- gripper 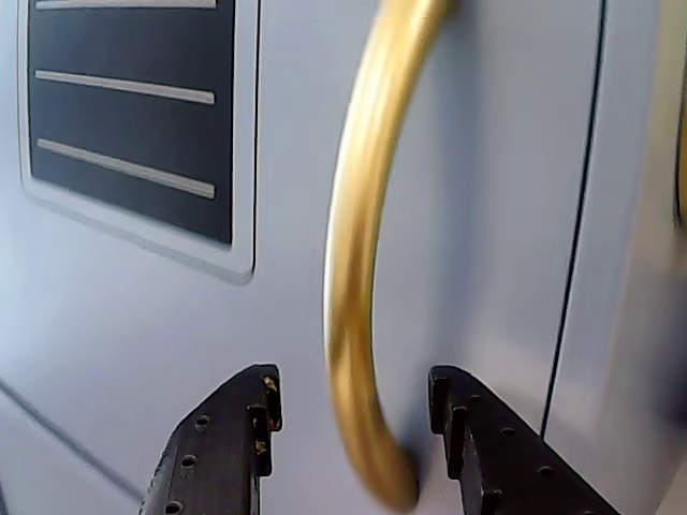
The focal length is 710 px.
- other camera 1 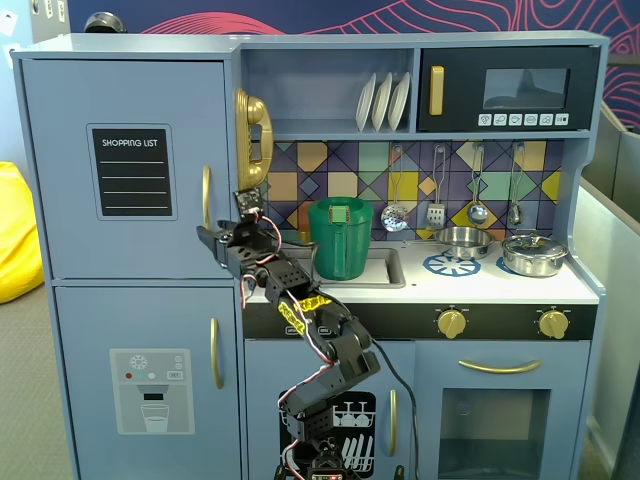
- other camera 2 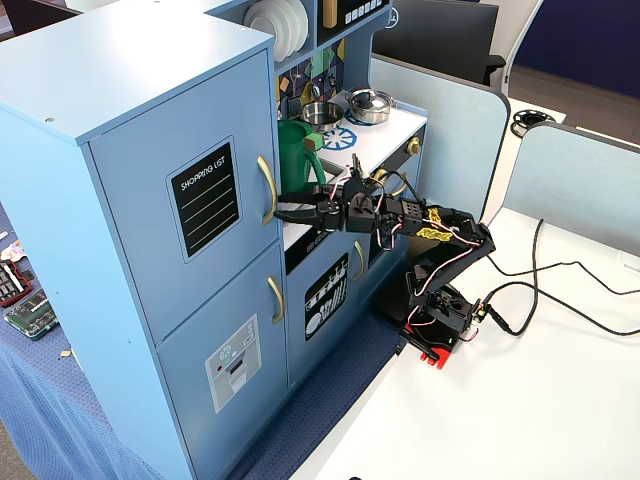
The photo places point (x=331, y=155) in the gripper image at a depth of 8.0 inches.
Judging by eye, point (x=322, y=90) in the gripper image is 7.8 inches from the camera.
